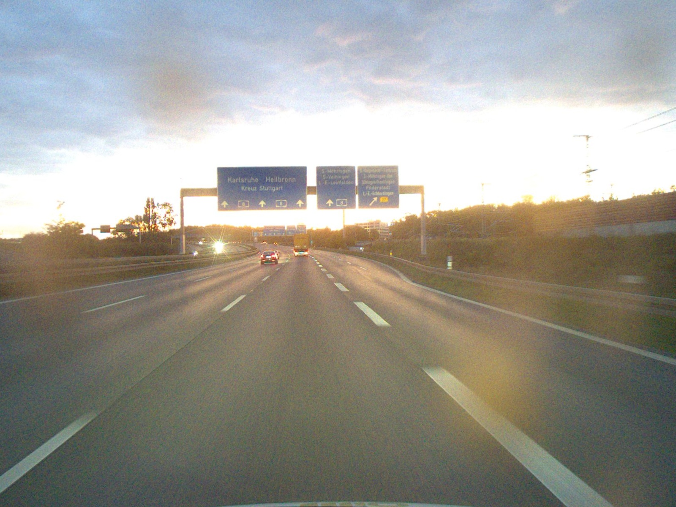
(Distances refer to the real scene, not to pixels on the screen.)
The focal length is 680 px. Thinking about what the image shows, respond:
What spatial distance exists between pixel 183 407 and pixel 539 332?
8714 millimetres

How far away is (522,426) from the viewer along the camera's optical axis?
20.3 ft

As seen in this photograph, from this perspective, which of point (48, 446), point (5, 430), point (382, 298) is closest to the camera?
point (48, 446)

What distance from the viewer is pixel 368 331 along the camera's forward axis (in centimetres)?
1348

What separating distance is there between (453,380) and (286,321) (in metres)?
7.42

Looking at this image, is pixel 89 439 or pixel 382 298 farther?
pixel 382 298

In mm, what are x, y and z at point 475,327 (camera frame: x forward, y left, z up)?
(14157, -2831, -1457)

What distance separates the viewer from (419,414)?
660 centimetres

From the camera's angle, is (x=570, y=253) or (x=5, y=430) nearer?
(x=5, y=430)

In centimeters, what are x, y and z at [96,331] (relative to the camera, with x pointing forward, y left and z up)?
(1349, 482, -148)

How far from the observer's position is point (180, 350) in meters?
10.7

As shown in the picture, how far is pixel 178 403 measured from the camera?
6.98 meters

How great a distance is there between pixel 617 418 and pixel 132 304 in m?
16.5

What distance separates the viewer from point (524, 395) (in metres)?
7.53

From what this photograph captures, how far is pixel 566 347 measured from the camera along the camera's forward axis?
37.0 feet

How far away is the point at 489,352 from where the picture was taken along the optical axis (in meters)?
10.7

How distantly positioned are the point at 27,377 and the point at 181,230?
6080cm

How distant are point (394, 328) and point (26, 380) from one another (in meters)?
7.60

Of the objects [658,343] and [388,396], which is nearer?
[388,396]

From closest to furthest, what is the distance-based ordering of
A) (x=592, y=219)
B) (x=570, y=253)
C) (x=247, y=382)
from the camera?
(x=247, y=382) < (x=570, y=253) < (x=592, y=219)

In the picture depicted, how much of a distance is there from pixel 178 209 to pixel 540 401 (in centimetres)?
6318

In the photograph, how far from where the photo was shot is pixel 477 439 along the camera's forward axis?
5.76m

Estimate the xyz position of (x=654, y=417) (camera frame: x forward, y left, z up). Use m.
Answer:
(6.60, -3.01, -1.49)
